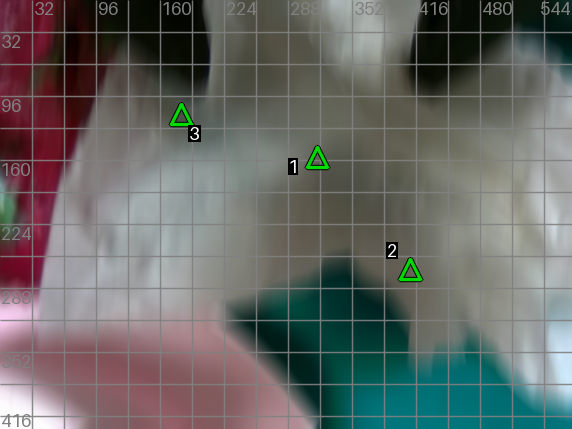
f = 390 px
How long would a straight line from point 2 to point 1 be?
The segment joining point 2 and point 1 has a length of 33 mm.

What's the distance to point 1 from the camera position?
The z-distance from the camera to point 1 is 87 mm.

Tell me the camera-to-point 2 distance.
Point 2 is at a depth of 86 mm.

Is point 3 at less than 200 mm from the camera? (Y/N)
Y

